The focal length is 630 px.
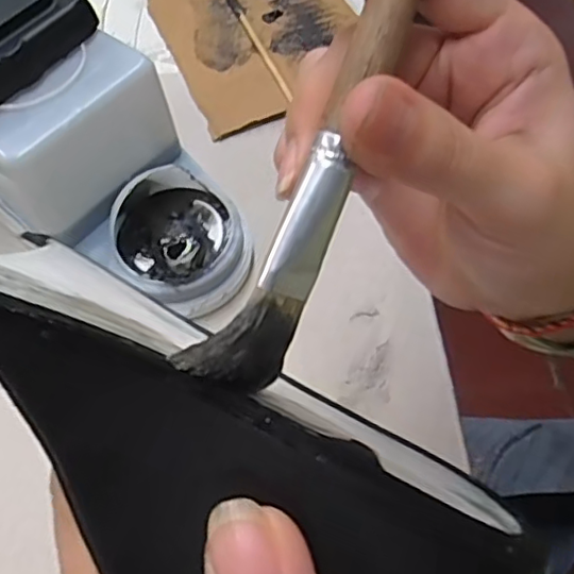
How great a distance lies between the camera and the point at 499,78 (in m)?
0.160

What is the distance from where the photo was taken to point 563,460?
0.476 meters

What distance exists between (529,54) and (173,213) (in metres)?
0.253

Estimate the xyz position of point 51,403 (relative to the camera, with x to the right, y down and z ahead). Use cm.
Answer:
(-4.4, 2.0, 12.6)

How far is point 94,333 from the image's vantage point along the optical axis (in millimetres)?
131

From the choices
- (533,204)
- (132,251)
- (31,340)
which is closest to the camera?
(31,340)

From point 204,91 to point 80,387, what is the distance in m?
0.359

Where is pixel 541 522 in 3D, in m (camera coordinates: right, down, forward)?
(0.161, 0.143, 0.422)

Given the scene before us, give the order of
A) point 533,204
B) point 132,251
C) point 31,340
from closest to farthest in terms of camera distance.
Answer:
point 31,340
point 533,204
point 132,251

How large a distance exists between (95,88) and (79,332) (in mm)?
225

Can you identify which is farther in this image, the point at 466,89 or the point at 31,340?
the point at 466,89

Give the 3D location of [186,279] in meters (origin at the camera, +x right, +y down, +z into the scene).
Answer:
(-0.053, -0.007, 0.346)

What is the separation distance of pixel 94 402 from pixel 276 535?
43 mm

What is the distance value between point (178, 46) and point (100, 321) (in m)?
0.392

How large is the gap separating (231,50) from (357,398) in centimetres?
27.7

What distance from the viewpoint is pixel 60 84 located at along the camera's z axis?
320 millimetres

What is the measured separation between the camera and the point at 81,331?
129mm

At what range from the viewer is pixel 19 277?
13.3 cm

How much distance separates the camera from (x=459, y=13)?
154 millimetres

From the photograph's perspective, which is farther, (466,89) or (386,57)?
(466,89)

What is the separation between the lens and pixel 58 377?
0.126m

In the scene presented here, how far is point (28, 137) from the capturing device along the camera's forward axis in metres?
0.306

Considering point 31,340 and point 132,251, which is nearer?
point 31,340
